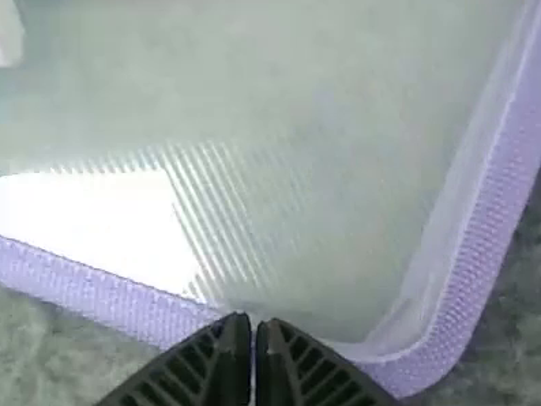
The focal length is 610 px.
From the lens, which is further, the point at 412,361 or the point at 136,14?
the point at 136,14

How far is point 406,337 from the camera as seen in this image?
129 millimetres

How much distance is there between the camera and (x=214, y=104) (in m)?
0.153

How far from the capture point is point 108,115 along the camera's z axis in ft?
0.506

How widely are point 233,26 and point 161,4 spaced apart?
19mm

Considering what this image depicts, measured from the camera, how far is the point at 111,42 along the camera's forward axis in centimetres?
15.8

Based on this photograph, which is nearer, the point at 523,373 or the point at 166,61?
the point at 523,373

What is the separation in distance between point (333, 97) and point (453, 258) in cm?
5.0

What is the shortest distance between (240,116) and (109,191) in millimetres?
36

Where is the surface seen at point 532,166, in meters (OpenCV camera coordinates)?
(0.056, -0.008, 0.129)

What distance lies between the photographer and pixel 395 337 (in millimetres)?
133

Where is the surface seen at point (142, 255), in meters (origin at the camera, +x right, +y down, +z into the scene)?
(-0.030, 0.012, 0.146)

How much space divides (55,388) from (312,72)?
95 mm

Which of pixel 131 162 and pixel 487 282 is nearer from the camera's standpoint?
pixel 487 282

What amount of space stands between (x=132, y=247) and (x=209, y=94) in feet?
0.136

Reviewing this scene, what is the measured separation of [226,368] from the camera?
11.1 cm

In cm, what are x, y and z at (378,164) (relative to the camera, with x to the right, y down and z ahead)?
(2.6, -0.9, 14.7)

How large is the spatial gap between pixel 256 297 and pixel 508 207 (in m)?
0.059

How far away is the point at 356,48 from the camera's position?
6.06 inches

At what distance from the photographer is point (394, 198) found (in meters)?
0.145

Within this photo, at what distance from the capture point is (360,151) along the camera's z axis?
148mm
